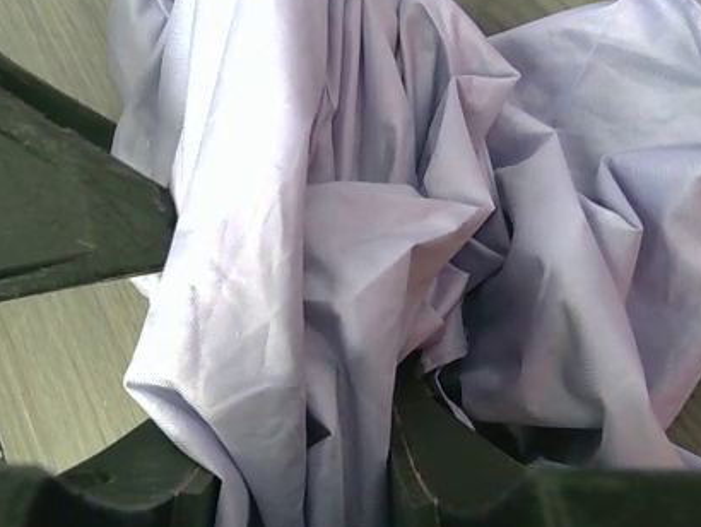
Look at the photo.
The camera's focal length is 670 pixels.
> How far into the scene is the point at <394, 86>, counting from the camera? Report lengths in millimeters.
111 millimeters
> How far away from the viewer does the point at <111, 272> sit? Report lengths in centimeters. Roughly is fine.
11 centimeters
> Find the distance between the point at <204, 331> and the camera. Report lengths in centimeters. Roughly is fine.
9 centimeters
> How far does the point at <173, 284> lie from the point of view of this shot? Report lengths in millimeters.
88 millimeters
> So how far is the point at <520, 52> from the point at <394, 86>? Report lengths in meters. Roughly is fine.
0.04 meters
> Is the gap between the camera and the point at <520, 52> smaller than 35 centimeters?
Yep
